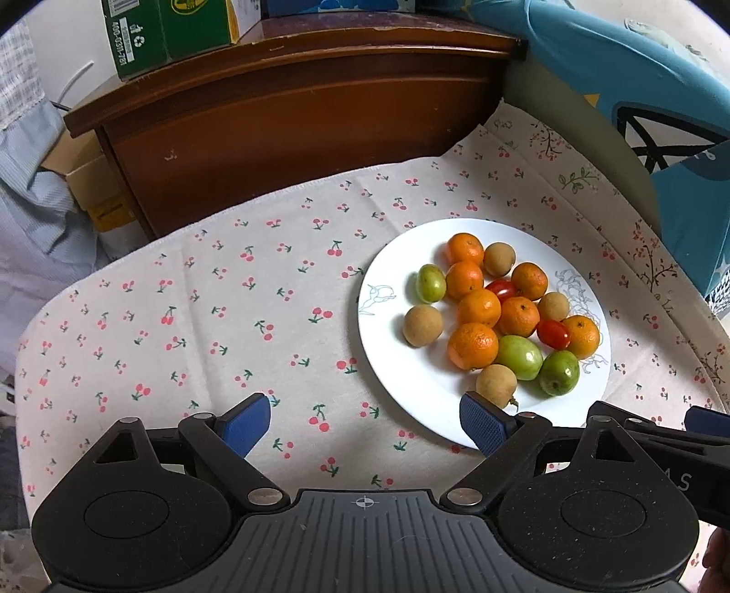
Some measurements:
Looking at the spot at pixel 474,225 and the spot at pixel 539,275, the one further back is the spot at pixel 474,225.
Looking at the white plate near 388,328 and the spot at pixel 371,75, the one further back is the spot at pixel 371,75.
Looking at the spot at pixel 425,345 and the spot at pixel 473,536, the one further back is the spot at pixel 425,345.
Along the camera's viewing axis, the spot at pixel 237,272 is 27.7 cm out.
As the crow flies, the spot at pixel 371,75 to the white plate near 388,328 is 25.6 cm.
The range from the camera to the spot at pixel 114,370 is 22.4 cm.
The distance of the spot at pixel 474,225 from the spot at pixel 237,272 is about 21.5 cm.
